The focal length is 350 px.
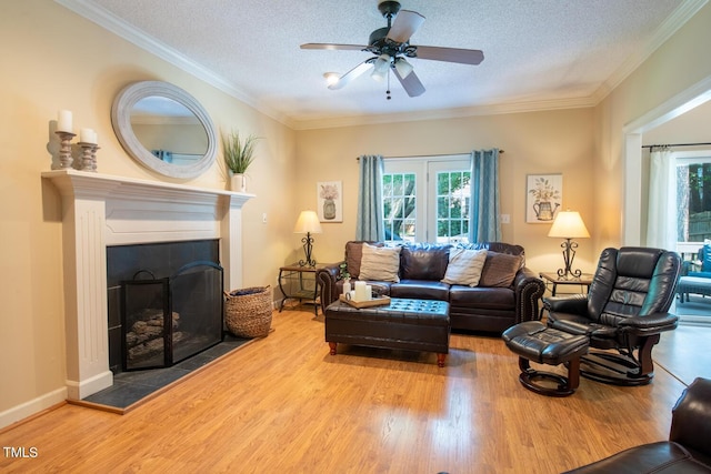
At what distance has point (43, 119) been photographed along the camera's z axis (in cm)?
225

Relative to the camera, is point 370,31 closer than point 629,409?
No

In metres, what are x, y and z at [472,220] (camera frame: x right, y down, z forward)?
(1.57, -0.22, 4.69)

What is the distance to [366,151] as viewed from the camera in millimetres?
5199

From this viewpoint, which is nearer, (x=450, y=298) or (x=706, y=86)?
(x=706, y=86)

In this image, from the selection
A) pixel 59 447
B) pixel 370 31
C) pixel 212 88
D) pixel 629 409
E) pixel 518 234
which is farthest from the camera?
pixel 518 234

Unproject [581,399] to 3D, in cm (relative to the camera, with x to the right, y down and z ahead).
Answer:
(157, 113, 242)

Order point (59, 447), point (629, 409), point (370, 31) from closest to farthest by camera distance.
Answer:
point (59, 447)
point (629, 409)
point (370, 31)

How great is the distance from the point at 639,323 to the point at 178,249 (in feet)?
12.3

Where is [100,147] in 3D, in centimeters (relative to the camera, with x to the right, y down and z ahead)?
(-188, -66, 258)

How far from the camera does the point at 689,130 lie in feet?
13.4

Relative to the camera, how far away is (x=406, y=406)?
7.66 ft

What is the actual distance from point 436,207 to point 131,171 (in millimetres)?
3655

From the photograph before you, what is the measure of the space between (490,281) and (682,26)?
105 inches

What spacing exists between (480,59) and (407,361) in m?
2.47

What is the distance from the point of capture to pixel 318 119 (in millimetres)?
5301

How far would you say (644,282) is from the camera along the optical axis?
2.91 m

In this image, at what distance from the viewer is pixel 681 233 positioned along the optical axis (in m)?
4.45

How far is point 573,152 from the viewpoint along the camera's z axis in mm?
4430

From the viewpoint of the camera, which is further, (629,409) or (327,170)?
(327,170)

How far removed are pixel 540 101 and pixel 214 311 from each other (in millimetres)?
4583

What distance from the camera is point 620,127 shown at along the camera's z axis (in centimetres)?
367

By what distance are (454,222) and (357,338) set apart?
2516mm
